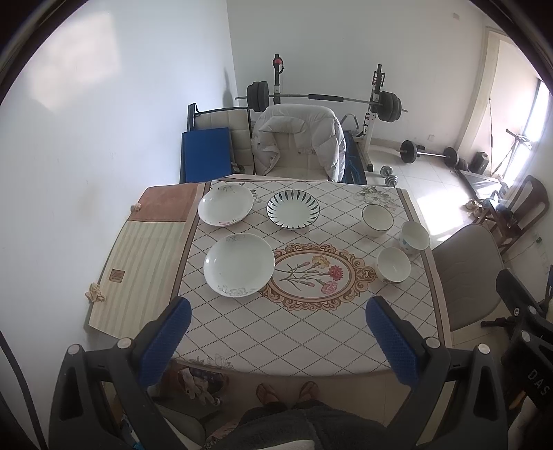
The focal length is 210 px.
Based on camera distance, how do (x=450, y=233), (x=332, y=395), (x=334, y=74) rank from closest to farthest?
1. (x=332, y=395)
2. (x=450, y=233)
3. (x=334, y=74)

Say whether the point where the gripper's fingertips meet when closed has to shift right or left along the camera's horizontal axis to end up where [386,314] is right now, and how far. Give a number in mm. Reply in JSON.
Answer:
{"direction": "right", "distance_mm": 60}

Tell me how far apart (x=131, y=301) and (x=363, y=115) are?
2592mm

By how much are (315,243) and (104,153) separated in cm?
86.9

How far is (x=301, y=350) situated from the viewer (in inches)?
18.80

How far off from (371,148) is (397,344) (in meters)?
2.720

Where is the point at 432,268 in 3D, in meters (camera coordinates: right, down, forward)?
(0.529, 0.111, 0.582)

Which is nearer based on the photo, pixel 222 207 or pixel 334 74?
pixel 222 207

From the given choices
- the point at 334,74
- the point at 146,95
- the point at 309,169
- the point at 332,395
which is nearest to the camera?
the point at 146,95

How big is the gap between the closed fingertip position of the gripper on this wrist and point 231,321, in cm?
46.1

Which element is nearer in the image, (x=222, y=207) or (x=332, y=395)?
(x=222, y=207)

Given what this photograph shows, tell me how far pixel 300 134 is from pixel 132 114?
94.8 cm

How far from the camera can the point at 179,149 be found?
3.742ft

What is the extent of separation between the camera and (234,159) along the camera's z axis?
1.398 meters

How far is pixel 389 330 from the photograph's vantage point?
0.093m

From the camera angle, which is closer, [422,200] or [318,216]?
[318,216]

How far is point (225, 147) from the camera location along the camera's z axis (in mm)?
1221

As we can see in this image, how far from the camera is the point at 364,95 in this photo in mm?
1851

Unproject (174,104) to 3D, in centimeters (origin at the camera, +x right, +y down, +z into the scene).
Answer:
(-61.3, -77.6, 97.0)

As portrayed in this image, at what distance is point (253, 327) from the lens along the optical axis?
51.8 centimetres

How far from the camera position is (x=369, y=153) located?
222.6cm

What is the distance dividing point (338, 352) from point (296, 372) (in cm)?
11.8

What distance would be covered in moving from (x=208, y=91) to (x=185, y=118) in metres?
0.475

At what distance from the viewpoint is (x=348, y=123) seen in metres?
2.083

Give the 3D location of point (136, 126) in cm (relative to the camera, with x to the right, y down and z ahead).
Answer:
(-65.0, -50.0, 71.2)

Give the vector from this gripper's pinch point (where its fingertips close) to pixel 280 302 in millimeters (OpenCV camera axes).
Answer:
(6, 146, 426)

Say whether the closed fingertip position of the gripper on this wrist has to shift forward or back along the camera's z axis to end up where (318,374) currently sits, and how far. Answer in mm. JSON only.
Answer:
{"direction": "forward", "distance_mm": 306}
